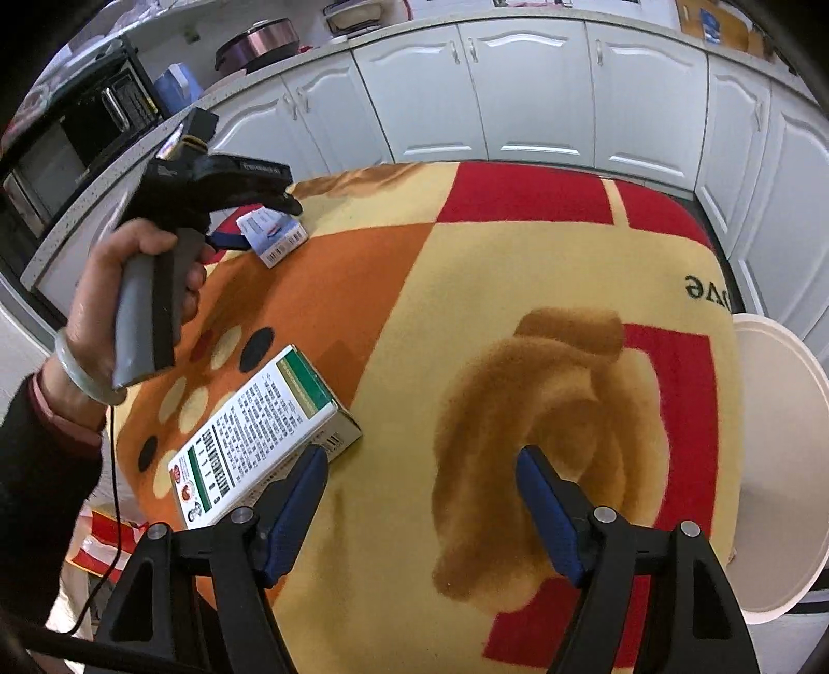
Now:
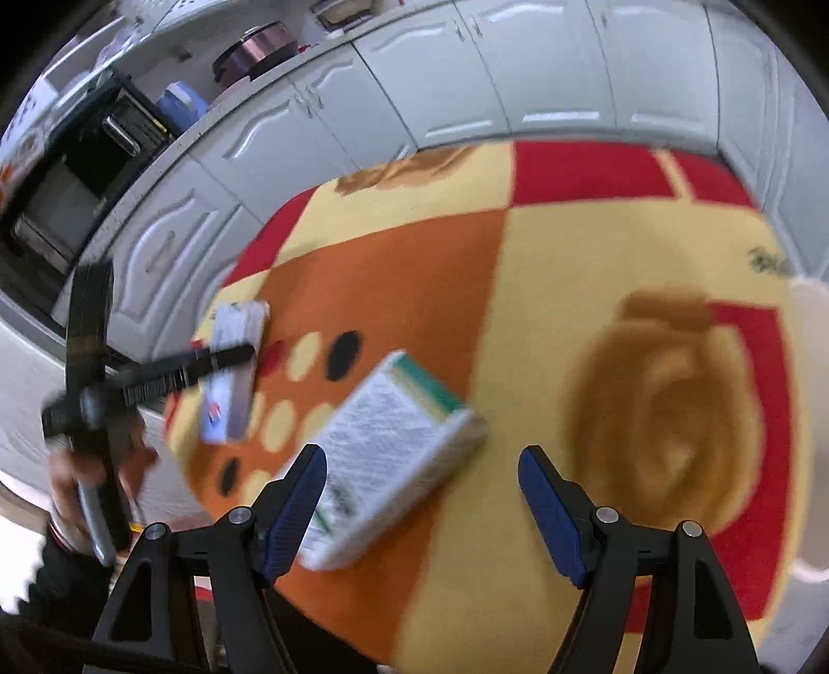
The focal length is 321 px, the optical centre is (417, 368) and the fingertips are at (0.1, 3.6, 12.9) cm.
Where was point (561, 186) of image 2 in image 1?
[493, 206]
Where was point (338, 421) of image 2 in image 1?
[231, 405]
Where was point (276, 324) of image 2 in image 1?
[210, 315]
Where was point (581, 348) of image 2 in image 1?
[468, 359]
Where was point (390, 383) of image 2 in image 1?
[277, 374]
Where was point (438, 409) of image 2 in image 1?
[309, 402]
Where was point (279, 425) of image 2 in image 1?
[194, 409]
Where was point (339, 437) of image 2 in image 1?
[229, 420]
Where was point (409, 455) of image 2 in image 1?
[278, 441]
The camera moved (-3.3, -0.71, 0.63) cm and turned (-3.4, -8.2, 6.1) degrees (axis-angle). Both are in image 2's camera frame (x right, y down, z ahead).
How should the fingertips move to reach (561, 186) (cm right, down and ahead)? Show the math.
Match in image 1: (493, 206)
Lens distortion: too large to triangulate
Depth: about 18.5 cm
Right of the camera: about 10.3 cm
Down from the camera: about -13.0 cm
Offset = (right, down, depth) - fingertips = (10.3, -13.0, 18.5) - (0.1, 3.6, 12.9) = (10.2, -16.6, 5.6) cm
Between the fingers? no
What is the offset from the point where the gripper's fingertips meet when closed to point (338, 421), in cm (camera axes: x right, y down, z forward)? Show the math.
Match in image 1: (231, 405)
Lens distortion: too large to triangulate
Depth: about 14.8 cm
Right of the camera: about -3.8 cm
Down from the camera: about 2.5 cm
Offset = (right, down, depth) - fingertips = (-3.8, 2.5, 14.8) - (0.1, 3.6, 12.9) = (-3.9, -1.1, 1.9) cm
Between the fingers? no
